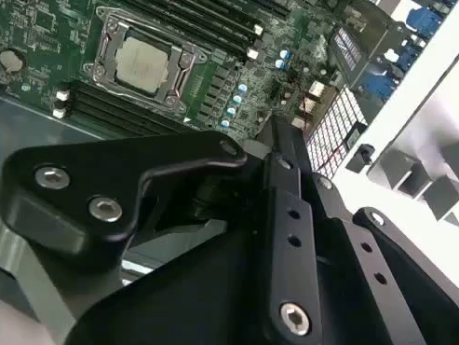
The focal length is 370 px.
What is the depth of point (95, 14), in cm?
32.0
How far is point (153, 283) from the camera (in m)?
0.068
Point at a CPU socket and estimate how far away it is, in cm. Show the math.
Pixel: (141, 62)
Endpoints: (127, 96), (156, 23)
Size in the image = √((156 − 127)² + (96 − 23)²) = 79 px
Physical size ≈ 7.6 cm
Depth = focal length × physical size ÷ size in the image = 370 × 7.6 ÷ 79 = 35.6 cm
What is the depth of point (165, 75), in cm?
34.2
